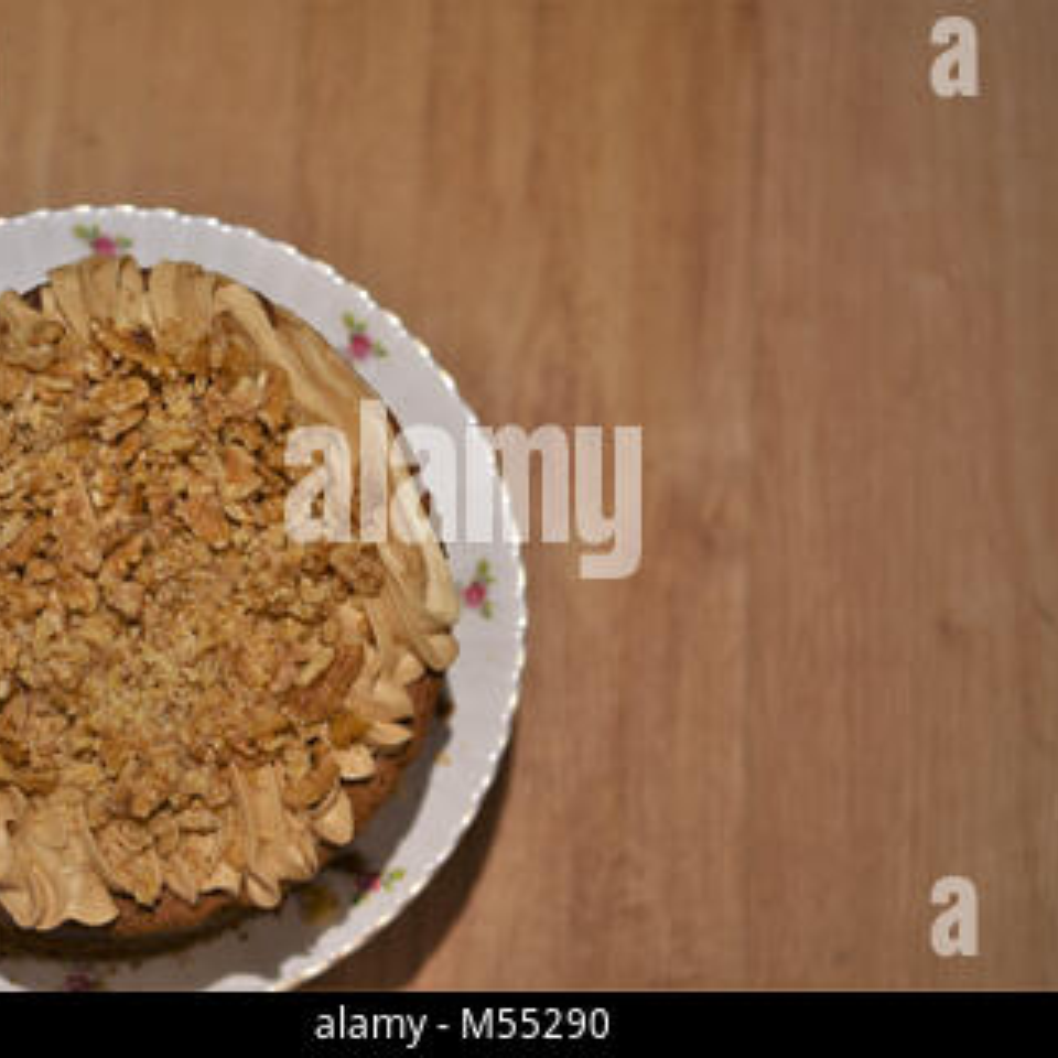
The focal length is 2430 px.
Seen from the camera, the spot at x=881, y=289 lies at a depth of 869 mm.
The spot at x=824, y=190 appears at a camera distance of 869 mm.
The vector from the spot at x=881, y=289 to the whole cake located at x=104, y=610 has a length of 316 mm.
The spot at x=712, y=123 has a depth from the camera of 865 mm.
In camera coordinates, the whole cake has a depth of 719 mm.
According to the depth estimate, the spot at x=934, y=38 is 875 mm from the camera.
